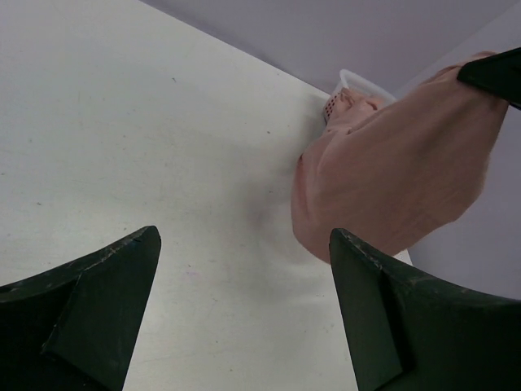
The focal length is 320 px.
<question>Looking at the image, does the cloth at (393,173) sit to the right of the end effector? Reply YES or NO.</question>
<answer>YES</answer>
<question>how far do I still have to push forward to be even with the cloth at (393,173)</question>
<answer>5.6 inches</answer>
